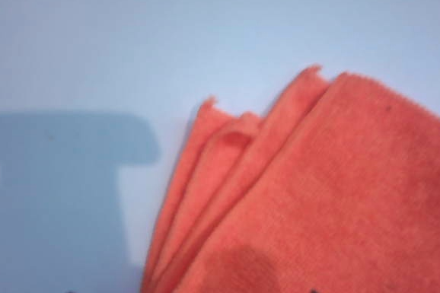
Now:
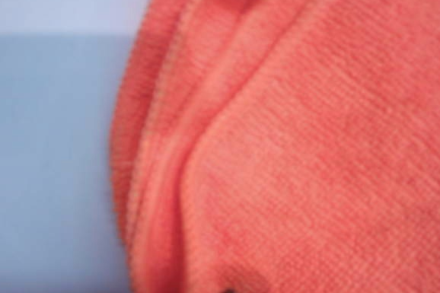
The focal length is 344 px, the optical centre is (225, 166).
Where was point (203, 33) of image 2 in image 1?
[206, 153]
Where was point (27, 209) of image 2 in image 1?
[88, 261]
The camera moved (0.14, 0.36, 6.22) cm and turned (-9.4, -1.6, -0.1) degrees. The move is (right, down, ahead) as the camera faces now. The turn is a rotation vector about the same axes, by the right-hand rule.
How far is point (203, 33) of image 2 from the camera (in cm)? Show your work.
Same point in image 1: (206, 153)
Lens distortion: small
With the camera's turn undone = (206, 153) rotated by (9.4, 1.6, 0.1) degrees = (215, 96)
Parallax in y = 96 - 33 = 63 px
Pixels from centre = 96 - 166 = -70 px
Depth = (focal length * move down - pixels from centre * move ahead) / parallax = (344 * 0.36 - (-70) * 6.22) / 63 = (123.84 - (-435.4)) / 63 = 559.24 / 63 = 8.9 cm
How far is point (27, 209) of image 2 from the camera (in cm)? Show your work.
Same point in image 1: (88, 261)
Lens distortion: small
With the camera's turn undone = (88, 261) rotated by (9.4, 1.6, 0.1) degrees = (103, 202)
Parallax in x = 103 - 27 = 76 px
Pixels from centre = 103 - 225 = -122 px
Depth = (focal length * move right - pixels from centre * move ahead) / parallax = (344 * 0.14 - (-122) * 6.22) / 76 = (48.16 - (-758.84)) / 76 = 807 / 76 = 10.6 cm
